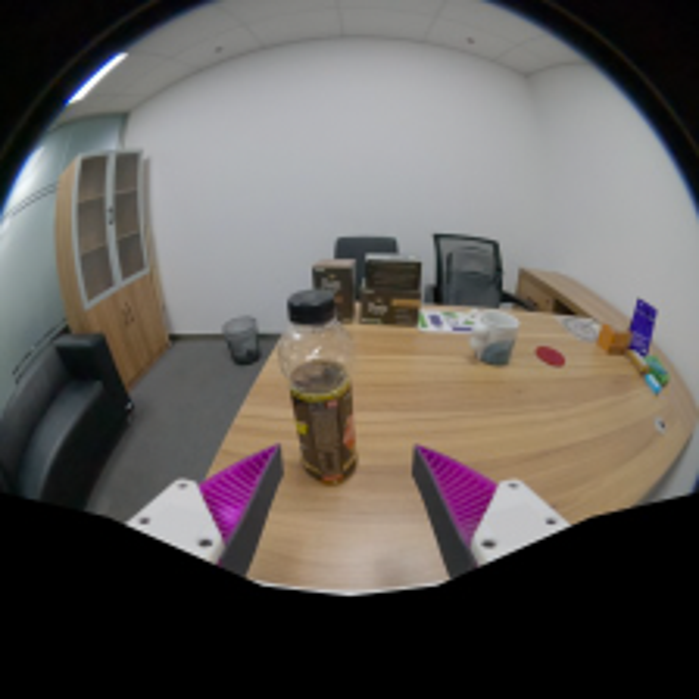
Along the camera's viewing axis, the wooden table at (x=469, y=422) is 0.389 m out.
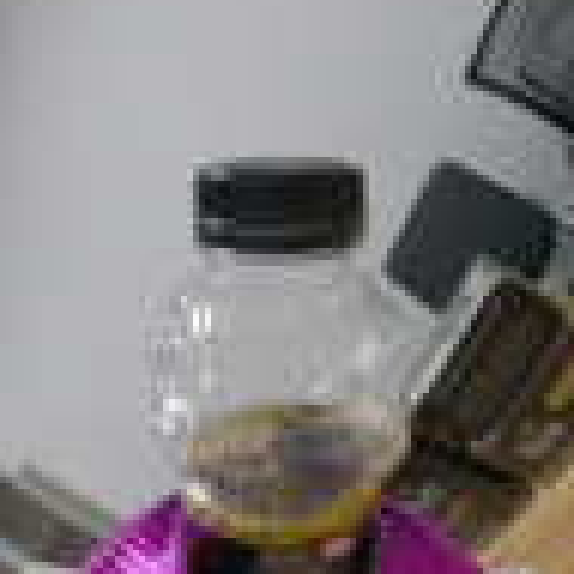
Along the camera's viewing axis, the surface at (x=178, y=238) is 1.737 m out.
